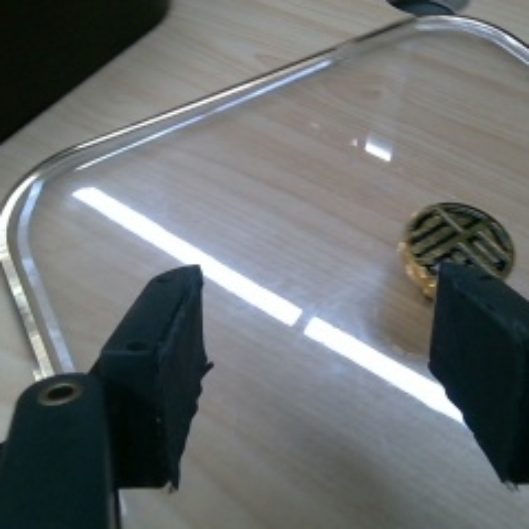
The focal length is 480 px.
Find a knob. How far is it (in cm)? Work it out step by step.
Location: (455, 245)
Opposite edges: (404, 259), (506, 231)
Span in pixels = sqrt((506 - 404)**2 + (259 - 231)**2) = 106 px
Real span ~ 3.3 cm
Distance = focal length * real span / span in pixels = 480 * 3.3 / 106 = 14.9 cm
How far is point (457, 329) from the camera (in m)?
0.088
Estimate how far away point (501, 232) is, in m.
0.143
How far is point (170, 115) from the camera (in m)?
0.214
